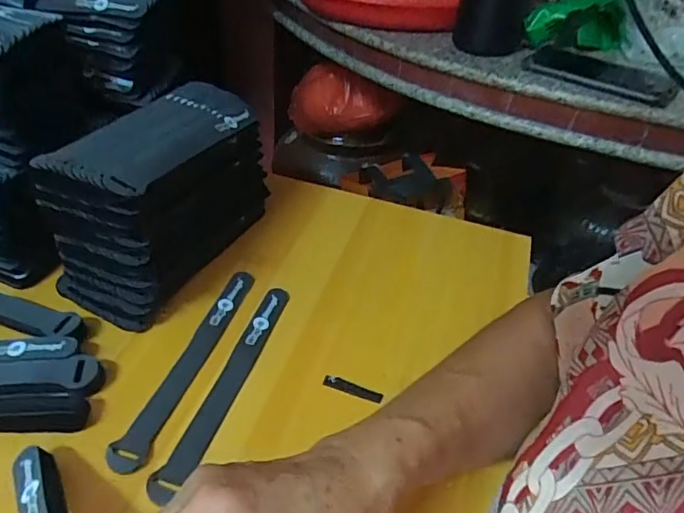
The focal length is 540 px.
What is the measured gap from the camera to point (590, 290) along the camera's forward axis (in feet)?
1.061

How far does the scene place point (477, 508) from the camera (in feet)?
1.095

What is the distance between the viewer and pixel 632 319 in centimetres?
23.9

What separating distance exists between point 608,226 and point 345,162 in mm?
499

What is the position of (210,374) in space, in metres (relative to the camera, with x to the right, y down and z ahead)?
(-0.098, 0.088, 0.394)

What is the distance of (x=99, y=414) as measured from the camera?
0.361 meters

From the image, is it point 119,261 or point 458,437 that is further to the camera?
point 119,261

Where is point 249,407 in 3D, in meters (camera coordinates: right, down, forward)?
(-0.067, 0.109, 0.383)

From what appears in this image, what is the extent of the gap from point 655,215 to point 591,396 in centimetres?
9.0

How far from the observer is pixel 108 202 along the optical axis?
1.111 ft

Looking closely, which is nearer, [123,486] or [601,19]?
[123,486]

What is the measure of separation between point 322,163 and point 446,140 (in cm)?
26.3

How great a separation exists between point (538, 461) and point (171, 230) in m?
0.300

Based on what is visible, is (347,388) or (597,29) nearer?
(347,388)

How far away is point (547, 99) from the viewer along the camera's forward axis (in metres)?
0.668

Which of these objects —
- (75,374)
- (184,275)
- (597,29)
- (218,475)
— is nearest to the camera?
(218,475)

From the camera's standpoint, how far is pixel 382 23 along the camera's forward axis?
2.549 ft

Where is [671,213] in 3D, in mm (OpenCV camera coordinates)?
(146, -19, 252)

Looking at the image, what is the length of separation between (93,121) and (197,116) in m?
0.106

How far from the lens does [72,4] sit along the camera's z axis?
43.9cm

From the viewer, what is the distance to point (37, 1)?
0.439m

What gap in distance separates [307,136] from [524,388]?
81.3 centimetres

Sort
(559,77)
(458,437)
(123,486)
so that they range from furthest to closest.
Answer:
(559,77)
(123,486)
(458,437)
